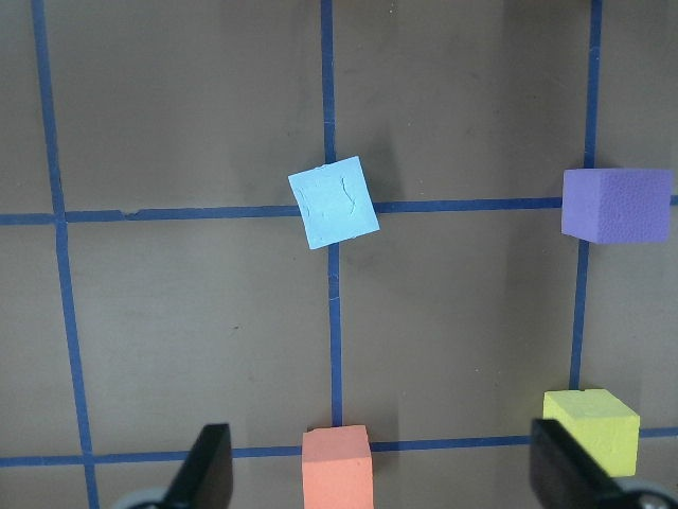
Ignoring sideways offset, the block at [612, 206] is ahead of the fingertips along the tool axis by 24 cm.
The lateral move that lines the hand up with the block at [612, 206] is 20 cm to the right.
